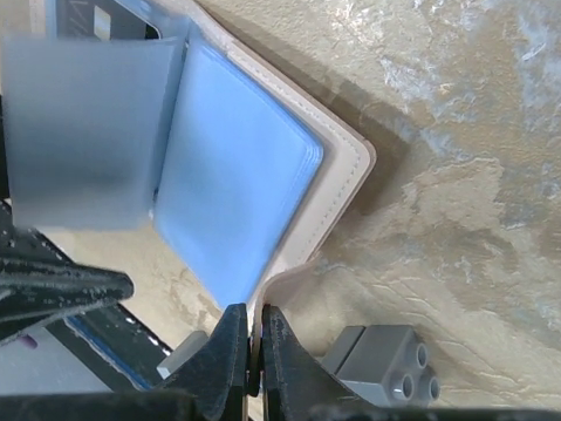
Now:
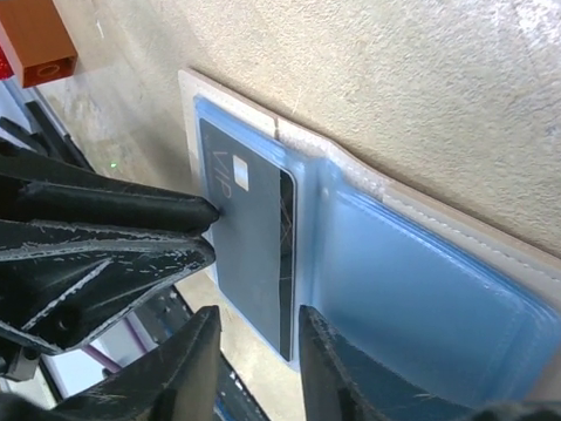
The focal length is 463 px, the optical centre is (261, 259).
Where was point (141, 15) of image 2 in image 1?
out of view
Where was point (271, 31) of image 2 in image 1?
out of view
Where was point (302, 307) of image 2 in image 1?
moved
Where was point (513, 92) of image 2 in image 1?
out of view
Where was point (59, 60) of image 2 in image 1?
out of view
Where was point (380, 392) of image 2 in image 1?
on the gripper
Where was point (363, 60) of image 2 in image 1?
out of view
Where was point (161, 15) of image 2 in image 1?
out of view
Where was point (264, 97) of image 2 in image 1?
out of view
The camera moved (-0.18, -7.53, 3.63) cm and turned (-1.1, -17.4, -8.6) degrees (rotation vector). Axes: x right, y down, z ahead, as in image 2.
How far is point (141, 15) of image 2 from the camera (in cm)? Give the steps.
Same point in image 1: out of view, so can't triangulate
Depth by eye: about 18.1 cm
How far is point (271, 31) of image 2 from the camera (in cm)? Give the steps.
Same point in image 1: out of view, so can't triangulate
Depth by eye: about 12.4 cm
